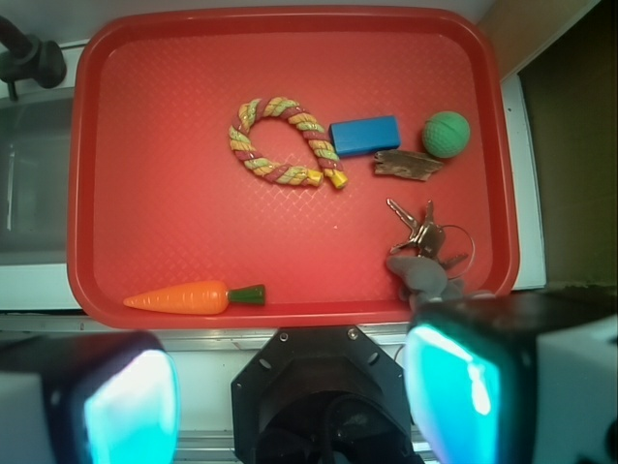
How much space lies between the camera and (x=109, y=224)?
27.7cm

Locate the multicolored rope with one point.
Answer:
(282, 142)

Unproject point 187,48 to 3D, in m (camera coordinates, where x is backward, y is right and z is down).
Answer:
(-0.302, -0.119, -0.180)

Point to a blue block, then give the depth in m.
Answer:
(364, 134), 0.289 m

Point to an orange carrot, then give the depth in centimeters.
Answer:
(194, 297), 26.0 centimeters

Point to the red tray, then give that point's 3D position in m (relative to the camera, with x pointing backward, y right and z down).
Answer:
(165, 214), at (-0.282, -0.130, -0.016)

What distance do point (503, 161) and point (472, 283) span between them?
0.12m

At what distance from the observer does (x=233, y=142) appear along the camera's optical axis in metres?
0.29

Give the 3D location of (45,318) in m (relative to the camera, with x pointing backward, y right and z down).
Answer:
(-0.276, -0.252, 0.082)

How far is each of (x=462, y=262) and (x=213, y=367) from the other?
24.9 cm

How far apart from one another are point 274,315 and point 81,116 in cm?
25.1

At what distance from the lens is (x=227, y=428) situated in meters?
0.28

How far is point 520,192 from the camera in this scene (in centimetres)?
32.1

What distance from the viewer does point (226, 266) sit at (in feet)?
0.93

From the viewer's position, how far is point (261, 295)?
27.1 cm

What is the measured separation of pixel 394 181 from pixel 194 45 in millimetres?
236

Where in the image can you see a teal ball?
(445, 134)

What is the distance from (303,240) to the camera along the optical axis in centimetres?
28.9

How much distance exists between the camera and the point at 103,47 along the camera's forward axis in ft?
0.93

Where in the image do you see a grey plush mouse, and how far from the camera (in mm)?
(422,274), 257 mm
